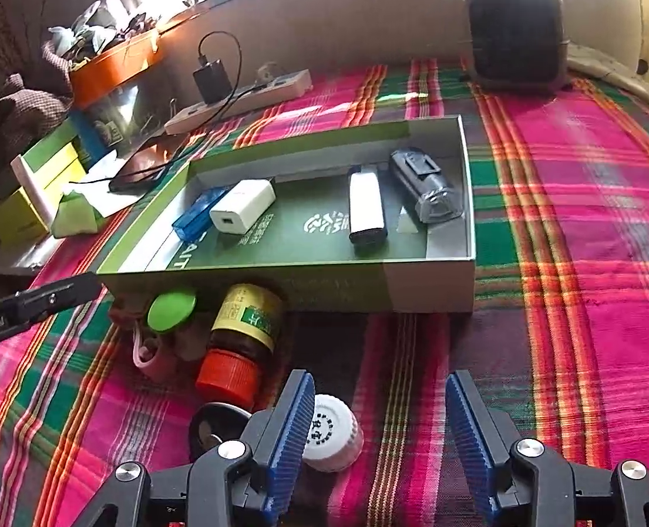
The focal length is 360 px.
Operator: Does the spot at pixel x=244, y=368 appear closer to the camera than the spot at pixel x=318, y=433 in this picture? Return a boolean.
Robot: False
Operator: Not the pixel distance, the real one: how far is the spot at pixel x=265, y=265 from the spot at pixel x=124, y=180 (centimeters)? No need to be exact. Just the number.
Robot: 34
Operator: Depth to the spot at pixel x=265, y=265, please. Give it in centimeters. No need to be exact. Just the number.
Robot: 17
